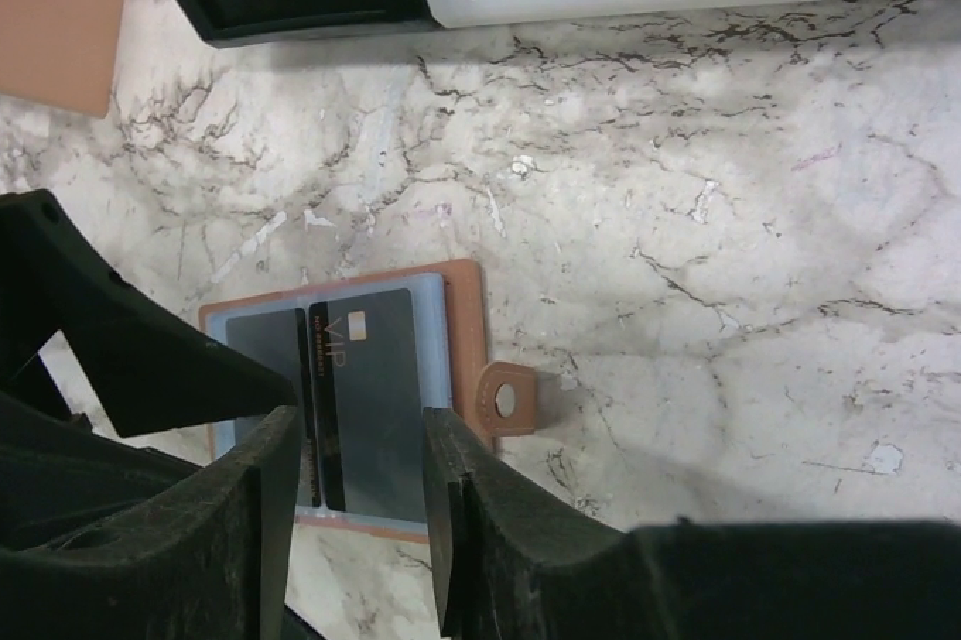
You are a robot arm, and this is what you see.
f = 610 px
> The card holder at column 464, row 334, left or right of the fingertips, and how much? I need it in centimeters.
right by 3.4
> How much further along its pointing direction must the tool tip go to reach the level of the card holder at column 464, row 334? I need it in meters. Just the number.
0.061
